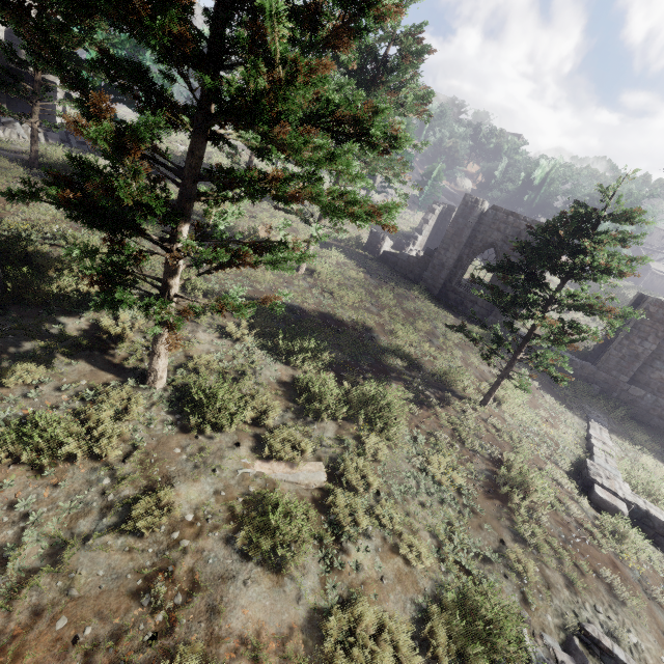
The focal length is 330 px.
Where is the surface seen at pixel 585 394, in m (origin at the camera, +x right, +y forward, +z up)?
(13.06, 17.09, -3.23)

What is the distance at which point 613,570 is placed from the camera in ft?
26.2

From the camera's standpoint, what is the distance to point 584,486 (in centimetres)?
1064

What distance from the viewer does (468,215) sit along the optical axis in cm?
1962

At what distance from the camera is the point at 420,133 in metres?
73.4

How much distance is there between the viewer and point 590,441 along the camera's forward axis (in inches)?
516

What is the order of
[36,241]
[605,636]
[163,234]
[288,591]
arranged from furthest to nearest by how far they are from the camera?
[163,234] > [36,241] > [605,636] > [288,591]

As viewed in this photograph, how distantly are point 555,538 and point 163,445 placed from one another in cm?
918

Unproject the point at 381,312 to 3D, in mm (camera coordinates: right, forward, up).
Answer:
(2331, 15703, 908)

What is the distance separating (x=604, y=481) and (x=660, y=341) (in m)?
10.8

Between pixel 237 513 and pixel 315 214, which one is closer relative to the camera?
pixel 237 513

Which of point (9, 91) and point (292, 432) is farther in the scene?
point (9, 91)

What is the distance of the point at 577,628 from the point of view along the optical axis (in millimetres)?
6586

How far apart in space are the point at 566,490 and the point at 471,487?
3.82 metres

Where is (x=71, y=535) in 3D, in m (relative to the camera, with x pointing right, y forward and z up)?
(-3.74, 4.76, -2.92)

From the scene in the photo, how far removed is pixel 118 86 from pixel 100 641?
883 cm

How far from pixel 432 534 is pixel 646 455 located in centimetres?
1322

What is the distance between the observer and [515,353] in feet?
37.1

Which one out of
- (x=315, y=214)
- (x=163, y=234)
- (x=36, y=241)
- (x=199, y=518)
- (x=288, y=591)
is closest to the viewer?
(x=288, y=591)

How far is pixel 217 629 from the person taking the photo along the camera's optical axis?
4.36 m

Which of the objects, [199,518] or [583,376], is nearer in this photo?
[199,518]

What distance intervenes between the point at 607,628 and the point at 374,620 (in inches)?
213

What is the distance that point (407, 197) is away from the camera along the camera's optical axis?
1555cm
